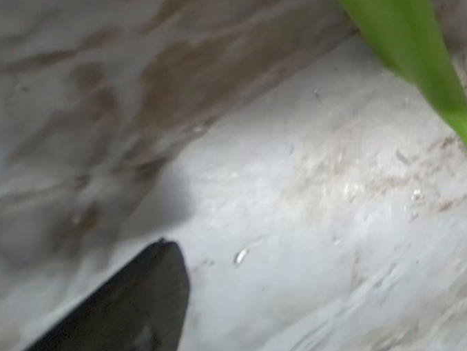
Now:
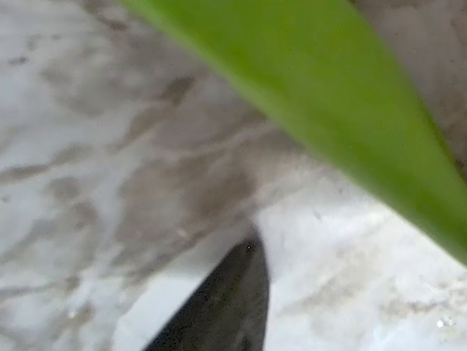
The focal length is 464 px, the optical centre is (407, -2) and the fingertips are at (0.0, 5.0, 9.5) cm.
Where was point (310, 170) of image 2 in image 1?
[313, 49]
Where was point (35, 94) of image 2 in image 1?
out of view
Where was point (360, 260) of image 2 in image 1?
[349, 137]
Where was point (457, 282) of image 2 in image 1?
[426, 154]
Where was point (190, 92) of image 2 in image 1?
out of view
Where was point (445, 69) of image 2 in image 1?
out of view
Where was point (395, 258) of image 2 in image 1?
[377, 134]
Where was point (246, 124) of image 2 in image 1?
[261, 6]
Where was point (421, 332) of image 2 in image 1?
[397, 208]
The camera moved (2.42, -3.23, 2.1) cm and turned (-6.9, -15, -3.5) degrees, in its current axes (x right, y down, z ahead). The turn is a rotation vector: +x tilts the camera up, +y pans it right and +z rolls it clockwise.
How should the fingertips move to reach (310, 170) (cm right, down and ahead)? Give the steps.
Same point in image 1: (313, 49)
Lens distortion: small
Corrected for the turn = (313, 49) rotated by (6.9, 15, 3.5) degrees = (435, -10)
Parallax in y = -10 - 170 = -180 px
Pixels from centre = -10 - (-2) = -8 px
Depth = (focal length * move down - pixels from centre * move ahead) / parallax = (464 * (-3.23) - (-8) * 2.1) / (-180) = (-1498.72 - (-16.8)) / (-180) = -1481.92 / (-180) = 8.2 cm
Right of the camera ≈ -1.7 cm
Down from the camera ≈ 2.8 cm
Offset = (right, down, depth) - fingertips = (-1.7, 2.8, 8.2) - (0.0, 5.0, 9.5) = (-1.7, -2.2, -1.3) cm
If I closed now, would that point be between the fingertips? no
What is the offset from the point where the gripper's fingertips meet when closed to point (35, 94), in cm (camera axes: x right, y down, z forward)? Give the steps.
Same point in image 1: out of view, so can't triangulate
Estimated depth ≈ 7.6 cm
Right of the camera ≈ -6.1 cm
Down from the camera ≈ 1.4 cm
Offset = (right, down, depth) - fingertips = (-6.1, 1.4, 7.6) - (0.0, 5.0, 9.5) = (-6.1, -3.6, -1.9) cm
If I closed now, would that point be between the fingertips? no
